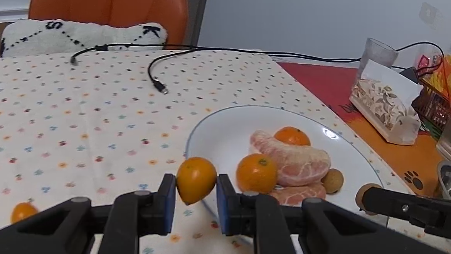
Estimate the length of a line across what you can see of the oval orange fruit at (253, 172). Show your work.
Physical size ≈ 3.7 cm
Opposite edges: (236, 171), (277, 174)
Size in pixels = √((277 - 236)² + (174 - 171)²) = 41 px
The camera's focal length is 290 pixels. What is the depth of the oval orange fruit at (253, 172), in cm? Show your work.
Distance from the camera = focal length × physical size / size in pixels = 290 × 3.7 / 41 = 26.2 cm
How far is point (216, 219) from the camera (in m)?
0.233
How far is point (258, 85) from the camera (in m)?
0.480
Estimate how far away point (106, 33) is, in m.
0.724
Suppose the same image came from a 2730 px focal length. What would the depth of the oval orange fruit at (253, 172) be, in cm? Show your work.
Distance from the camera = focal length × physical size / size in pixels = 2730 × 3.7 / 41 = 246.4 cm
